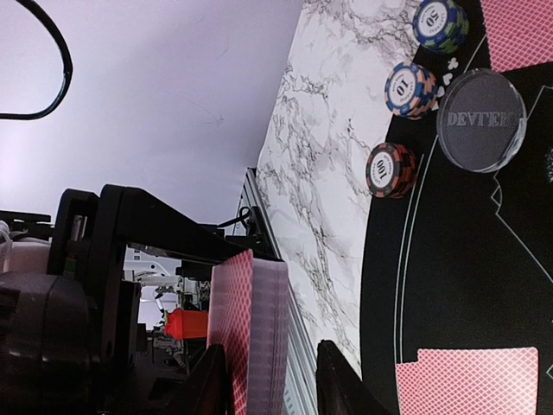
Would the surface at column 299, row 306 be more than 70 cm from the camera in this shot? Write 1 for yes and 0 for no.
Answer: 0
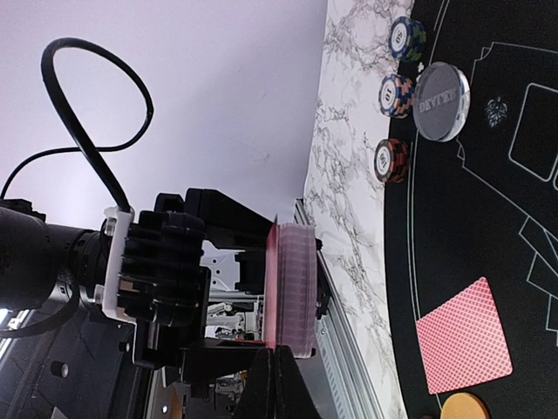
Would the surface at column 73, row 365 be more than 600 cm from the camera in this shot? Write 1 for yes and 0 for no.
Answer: 0
